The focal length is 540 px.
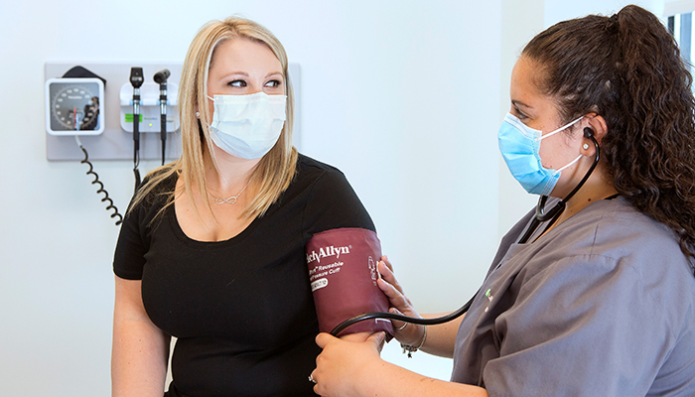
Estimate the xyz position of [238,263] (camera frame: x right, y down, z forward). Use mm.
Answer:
(-229, 137, 1140)

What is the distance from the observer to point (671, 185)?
781mm

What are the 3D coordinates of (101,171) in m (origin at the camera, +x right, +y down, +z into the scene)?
(-0.83, -0.09, 1.83)

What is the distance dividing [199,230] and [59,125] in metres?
0.80

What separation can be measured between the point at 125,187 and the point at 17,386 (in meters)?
0.77

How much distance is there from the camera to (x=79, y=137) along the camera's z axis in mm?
1786

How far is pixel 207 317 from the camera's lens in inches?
45.2

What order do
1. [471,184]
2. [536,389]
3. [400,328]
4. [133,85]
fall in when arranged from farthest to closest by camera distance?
[471,184]
[133,85]
[400,328]
[536,389]

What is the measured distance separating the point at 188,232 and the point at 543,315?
81 cm

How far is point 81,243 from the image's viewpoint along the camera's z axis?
184 cm

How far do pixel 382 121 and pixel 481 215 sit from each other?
20.7 inches

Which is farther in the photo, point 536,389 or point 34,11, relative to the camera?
point 34,11

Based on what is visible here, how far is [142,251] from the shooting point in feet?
4.26

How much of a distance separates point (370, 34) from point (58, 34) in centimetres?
104

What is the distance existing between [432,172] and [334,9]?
2.24ft

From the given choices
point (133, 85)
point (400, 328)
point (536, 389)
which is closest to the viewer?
point (536, 389)

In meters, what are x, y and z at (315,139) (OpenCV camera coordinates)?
(-0.12, -0.21, 1.94)

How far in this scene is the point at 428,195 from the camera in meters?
2.02

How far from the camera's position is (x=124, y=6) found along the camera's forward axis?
1.79m

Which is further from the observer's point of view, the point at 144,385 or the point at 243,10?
the point at 243,10

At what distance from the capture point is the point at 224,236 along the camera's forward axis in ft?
3.98

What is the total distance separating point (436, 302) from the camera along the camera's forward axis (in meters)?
2.07

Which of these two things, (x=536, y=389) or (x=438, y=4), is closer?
(x=536, y=389)
